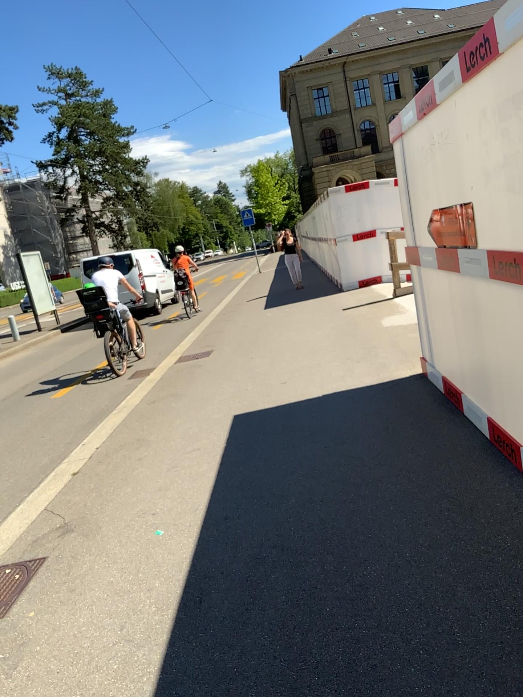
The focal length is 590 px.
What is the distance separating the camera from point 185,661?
7.02 feet

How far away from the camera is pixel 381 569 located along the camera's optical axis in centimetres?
242

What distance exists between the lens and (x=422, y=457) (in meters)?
3.43

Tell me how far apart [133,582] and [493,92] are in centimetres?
270

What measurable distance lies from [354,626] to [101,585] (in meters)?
1.29

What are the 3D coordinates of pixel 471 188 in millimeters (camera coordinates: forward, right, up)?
(2982, 1064, 809)

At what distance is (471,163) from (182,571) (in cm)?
243

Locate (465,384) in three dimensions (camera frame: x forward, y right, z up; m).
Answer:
(3.69, 1.28, -0.24)

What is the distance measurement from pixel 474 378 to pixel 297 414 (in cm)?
160

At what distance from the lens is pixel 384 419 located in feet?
13.7

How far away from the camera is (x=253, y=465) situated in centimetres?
383

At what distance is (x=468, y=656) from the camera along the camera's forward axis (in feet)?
6.14

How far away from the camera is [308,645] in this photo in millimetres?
2076

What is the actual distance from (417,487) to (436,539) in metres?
0.52

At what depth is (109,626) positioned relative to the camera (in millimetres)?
2438

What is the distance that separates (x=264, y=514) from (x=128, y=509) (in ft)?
3.28

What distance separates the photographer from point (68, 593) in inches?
109

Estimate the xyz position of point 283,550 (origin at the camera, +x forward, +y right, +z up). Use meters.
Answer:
(2.72, 0.10, -0.95)
